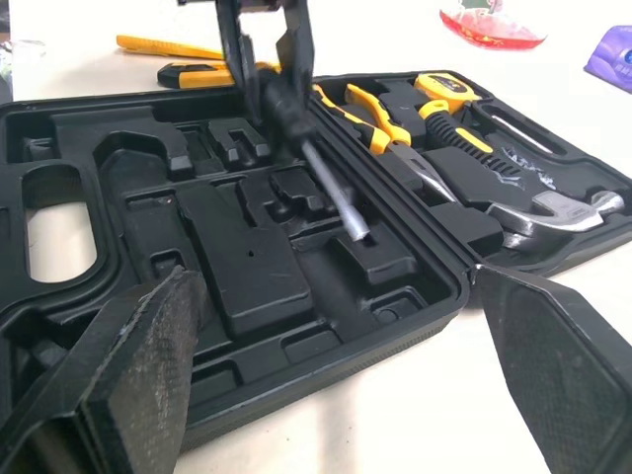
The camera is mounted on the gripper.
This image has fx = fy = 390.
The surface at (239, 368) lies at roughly 5.7 inches from the camera.
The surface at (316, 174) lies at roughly 9.0 inches from the camera.
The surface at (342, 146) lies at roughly 9.8 inches from the camera.
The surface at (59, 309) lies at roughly 5.6 inches from the camera.
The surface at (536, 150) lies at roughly 10.4 inches from the camera.
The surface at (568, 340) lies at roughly 2.6 inches from the camera.
